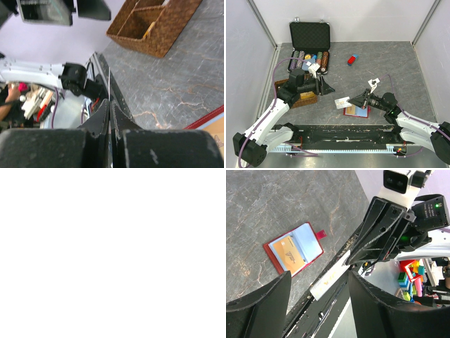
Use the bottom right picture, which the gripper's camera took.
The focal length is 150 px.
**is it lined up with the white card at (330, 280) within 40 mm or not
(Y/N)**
N

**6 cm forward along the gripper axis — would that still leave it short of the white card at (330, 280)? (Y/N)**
N

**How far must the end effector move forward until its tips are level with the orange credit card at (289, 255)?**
About 15.6 cm.

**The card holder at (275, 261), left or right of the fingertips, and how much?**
10.4 cm left, roughly.

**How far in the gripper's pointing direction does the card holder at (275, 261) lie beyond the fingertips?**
Around 13.3 cm to go.

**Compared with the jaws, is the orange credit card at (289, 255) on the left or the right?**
The answer is left.

